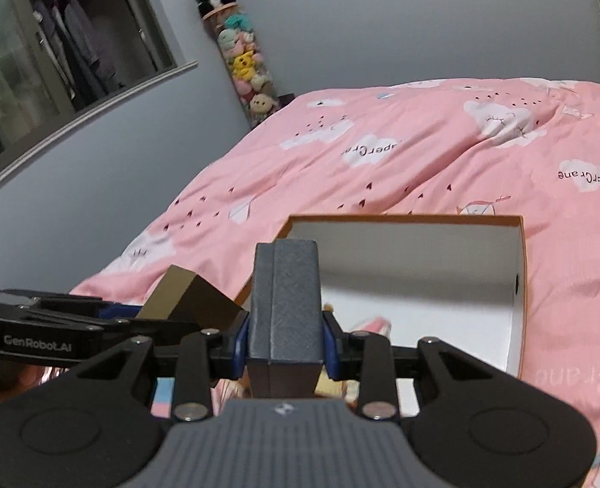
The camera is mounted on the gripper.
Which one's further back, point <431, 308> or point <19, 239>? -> That would be point <19, 239>.
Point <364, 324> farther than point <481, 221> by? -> My estimate is 100 mm.
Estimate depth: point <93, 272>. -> Estimated at 1337 mm.
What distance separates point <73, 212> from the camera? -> Roughly 1230 mm.
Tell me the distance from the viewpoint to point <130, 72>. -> Around 2205 mm.
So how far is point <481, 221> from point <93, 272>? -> ~1599 mm
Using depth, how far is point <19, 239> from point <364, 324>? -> Best guess: 1428 mm.
